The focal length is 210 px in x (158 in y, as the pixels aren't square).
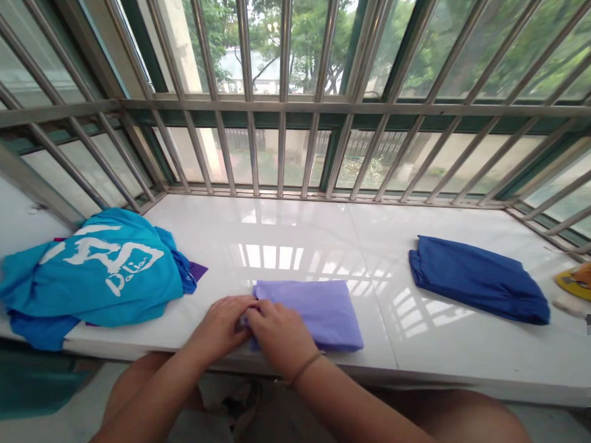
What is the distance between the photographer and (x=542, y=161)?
0.80 m

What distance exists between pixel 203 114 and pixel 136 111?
0.22 meters

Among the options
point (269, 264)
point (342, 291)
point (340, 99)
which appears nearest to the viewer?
point (342, 291)

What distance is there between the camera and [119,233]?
54.5 centimetres

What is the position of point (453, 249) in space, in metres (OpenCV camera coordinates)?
(0.453, 0.106, 0.653)

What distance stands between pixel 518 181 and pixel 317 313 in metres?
1.01

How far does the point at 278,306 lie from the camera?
1.267ft

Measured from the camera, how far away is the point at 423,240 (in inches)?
26.90

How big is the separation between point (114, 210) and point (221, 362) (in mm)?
705

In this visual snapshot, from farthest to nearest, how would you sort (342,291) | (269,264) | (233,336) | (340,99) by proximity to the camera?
(269,264)
(340,99)
(342,291)
(233,336)

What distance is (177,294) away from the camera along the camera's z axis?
47.7 centimetres

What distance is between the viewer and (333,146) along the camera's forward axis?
78.0 cm

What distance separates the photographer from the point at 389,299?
122.0cm

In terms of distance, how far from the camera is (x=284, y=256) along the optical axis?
52.00 inches

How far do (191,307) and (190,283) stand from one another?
0.07 meters

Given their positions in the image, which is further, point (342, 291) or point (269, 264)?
point (269, 264)

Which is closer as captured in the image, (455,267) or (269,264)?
(455,267)

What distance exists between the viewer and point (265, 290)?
1.630 ft

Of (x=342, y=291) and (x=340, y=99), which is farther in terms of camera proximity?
(x=340, y=99)

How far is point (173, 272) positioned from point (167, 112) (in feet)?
2.15

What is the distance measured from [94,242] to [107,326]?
258mm

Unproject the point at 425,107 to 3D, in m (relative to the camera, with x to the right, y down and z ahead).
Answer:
(0.354, -0.414, 0.607)

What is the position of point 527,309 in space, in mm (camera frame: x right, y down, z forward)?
(503, 256, 507)
